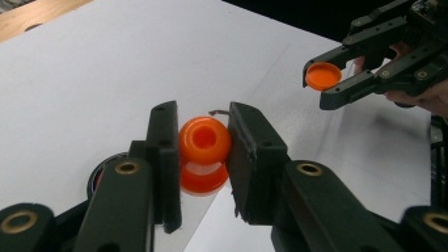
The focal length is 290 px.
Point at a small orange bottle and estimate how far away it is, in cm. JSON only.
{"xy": [205, 139], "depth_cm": 10.5}
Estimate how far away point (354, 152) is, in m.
0.30
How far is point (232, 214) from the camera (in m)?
0.24
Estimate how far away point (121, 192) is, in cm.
6.7
